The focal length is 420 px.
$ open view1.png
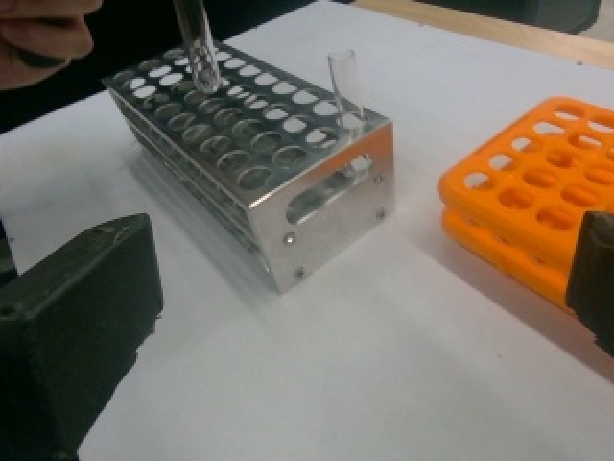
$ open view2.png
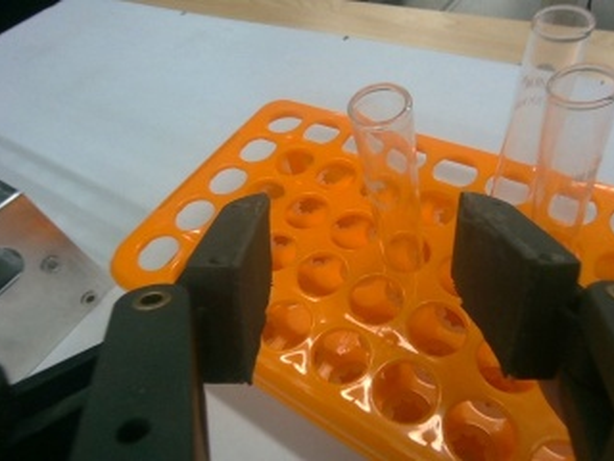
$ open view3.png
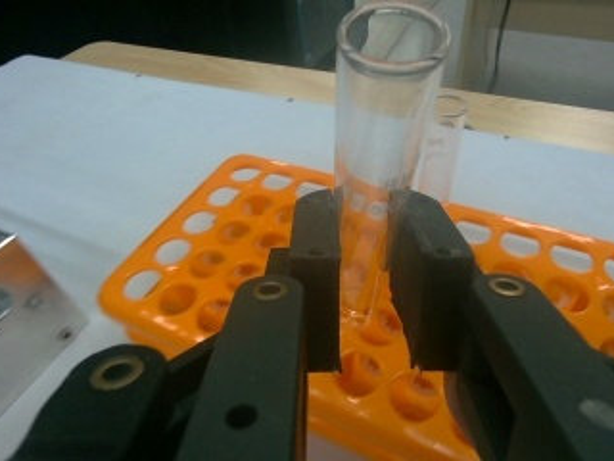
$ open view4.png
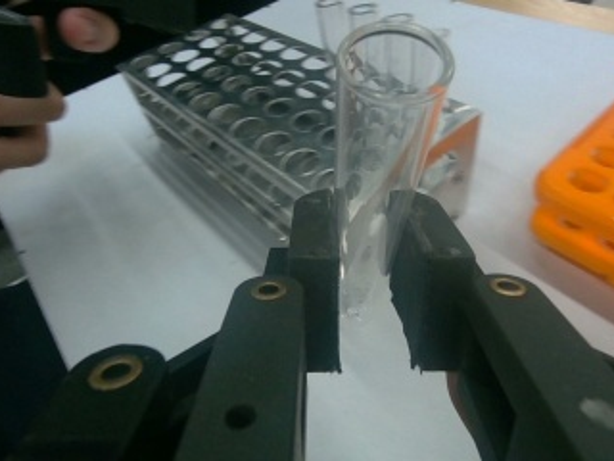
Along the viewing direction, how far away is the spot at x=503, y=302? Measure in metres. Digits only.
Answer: 0.069
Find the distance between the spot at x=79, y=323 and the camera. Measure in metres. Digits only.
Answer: 0.256
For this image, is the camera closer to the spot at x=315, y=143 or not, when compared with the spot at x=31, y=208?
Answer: Yep.
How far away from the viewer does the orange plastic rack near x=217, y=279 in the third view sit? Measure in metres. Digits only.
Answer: 0.199
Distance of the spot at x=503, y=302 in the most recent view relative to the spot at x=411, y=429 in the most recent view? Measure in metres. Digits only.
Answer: 0.136
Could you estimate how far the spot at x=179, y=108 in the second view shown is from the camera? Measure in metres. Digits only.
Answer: 0.330
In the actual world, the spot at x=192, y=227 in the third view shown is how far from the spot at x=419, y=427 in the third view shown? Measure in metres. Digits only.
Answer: 0.152
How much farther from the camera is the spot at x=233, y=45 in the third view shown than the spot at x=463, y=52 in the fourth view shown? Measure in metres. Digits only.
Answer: 0.945
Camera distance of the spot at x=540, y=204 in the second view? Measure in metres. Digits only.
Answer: 0.117
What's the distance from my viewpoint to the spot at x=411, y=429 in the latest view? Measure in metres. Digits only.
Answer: 0.181
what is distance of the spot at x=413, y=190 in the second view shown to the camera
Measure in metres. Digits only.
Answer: 0.119
